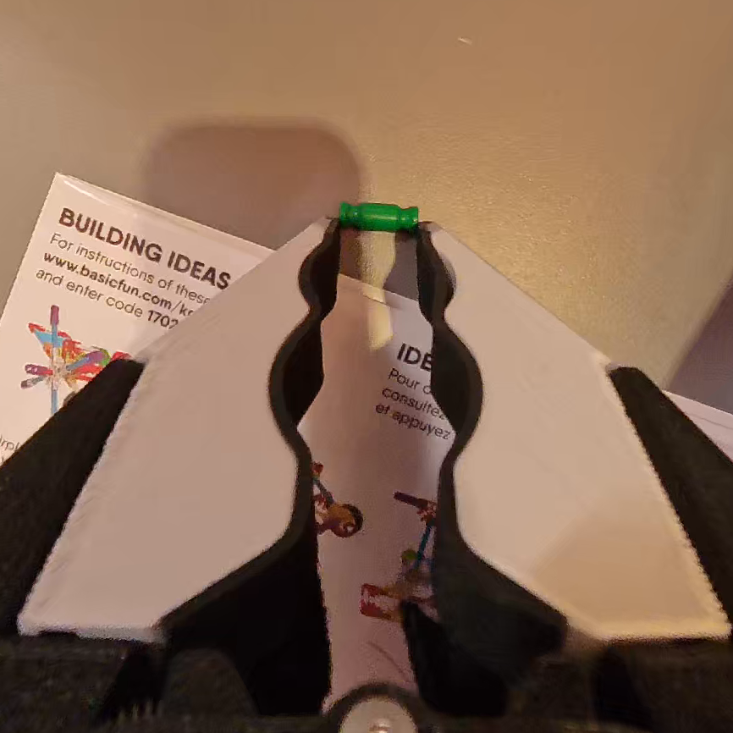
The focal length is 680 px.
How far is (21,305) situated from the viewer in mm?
151

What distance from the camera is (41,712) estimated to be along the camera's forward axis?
0.060 meters

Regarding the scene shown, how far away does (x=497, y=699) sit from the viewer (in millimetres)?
151

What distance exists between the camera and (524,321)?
0.103 m

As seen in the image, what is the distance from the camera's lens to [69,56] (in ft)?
0.485

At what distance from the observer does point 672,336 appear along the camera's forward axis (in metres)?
0.156

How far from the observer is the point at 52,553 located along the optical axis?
0.072m

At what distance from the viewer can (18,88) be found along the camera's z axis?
0.489 feet
